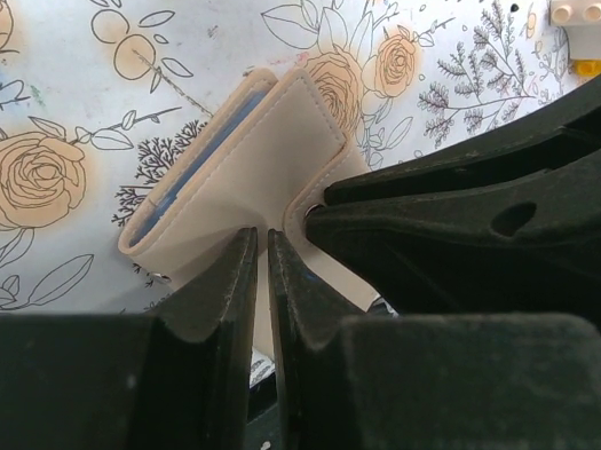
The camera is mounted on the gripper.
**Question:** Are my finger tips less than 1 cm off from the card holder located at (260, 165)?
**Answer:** nope

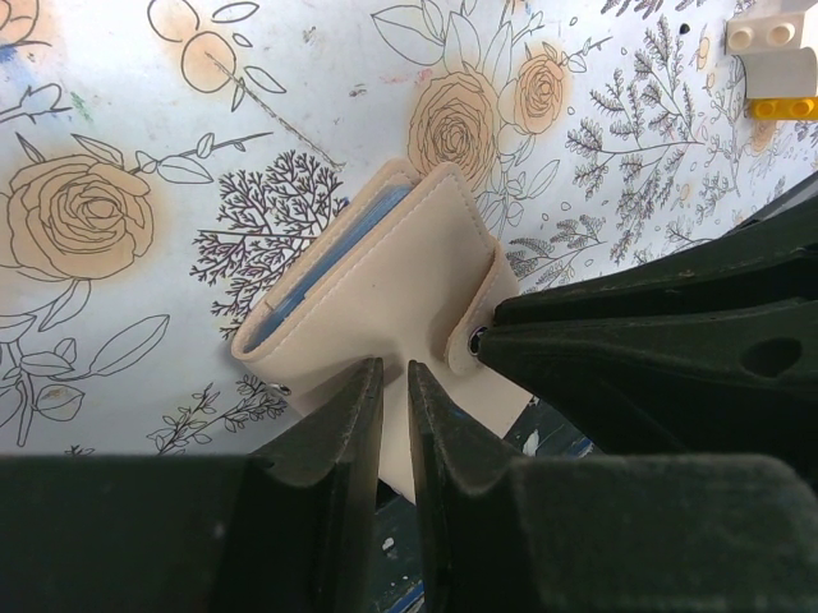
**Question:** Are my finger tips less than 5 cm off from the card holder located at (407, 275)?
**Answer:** yep

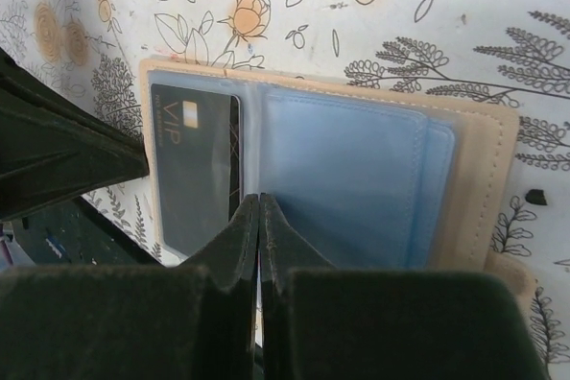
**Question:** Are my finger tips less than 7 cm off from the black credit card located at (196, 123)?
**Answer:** yep

